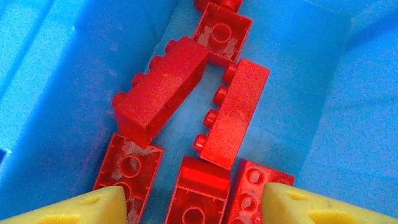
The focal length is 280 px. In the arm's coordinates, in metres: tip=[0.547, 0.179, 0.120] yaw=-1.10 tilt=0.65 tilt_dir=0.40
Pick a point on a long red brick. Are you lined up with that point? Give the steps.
Long red brick: pixel (159, 90)
Where the gripper would land if it went straight down: (188, 179)
Error right in the picture ≈ -0.015 m
Error up in the picture ≈ 0.048 m
Picture right, in the arm's axes = (cos(yaw), sin(yaw)) = (cos(-1.10), sin(-1.10)) = (0.454, -0.891)
Picture up, in the arm's axes = (-sin(yaw), cos(yaw)) = (0.891, 0.454)
Move = error right × picture right + error up × picture up = -0.015 × (0.454, -0.891) + 0.048 × (0.891, 0.454) = (0.036, 0.035) m
Target = tip + move = (0.547, 0.179) + (0.036, 0.035) = (0.583, 0.214) m
Distance to move = √(0.036² + 0.035²) = 0.050 m
Lined up (within 0.02 m)? 0.050 ≥ 0.02, so no
